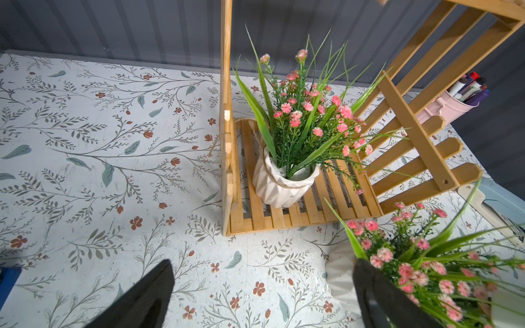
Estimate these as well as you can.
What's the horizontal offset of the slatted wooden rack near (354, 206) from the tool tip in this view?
16.7 cm to the right

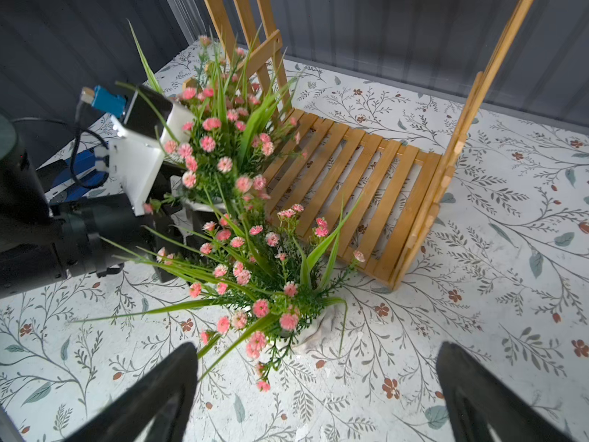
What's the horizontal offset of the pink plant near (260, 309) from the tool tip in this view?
4.3 cm to the left

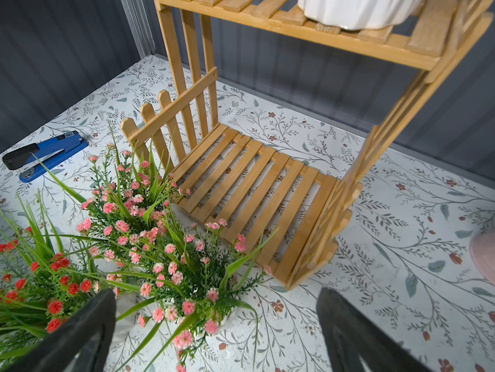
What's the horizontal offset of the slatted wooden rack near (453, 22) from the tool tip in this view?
17.4 cm to the right

